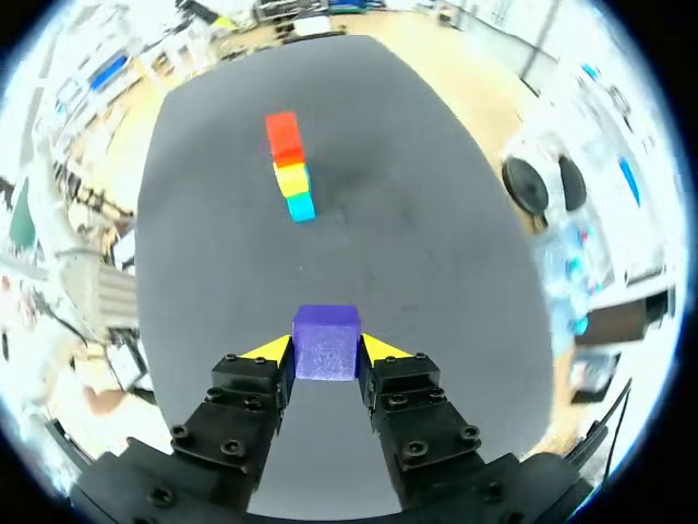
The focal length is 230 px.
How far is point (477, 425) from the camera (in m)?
0.23
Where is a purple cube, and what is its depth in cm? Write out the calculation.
Location: (325, 328)
Edge pixels: (293, 342), (358, 342)
Apparent size = 358 - 293 = 65 px
Physical size ~ 2.7 cm
Depth = focal length * physical size / apparent size = 230 * 2.7 / 65 = 9.6 cm
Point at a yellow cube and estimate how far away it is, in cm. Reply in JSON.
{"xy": [291, 177], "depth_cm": 23.2}
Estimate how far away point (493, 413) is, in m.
0.23
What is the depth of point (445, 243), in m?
0.30
